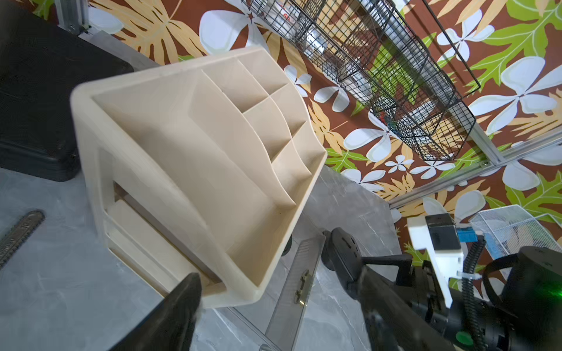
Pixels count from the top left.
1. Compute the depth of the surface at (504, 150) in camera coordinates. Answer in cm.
66.2 centimeters
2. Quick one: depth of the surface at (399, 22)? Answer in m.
0.397 meters
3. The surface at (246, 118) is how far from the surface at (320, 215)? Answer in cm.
47.3 centimeters
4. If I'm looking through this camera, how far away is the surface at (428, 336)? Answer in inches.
2.3 inches
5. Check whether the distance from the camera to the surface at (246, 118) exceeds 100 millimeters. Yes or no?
yes
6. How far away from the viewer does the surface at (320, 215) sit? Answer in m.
0.604 meters
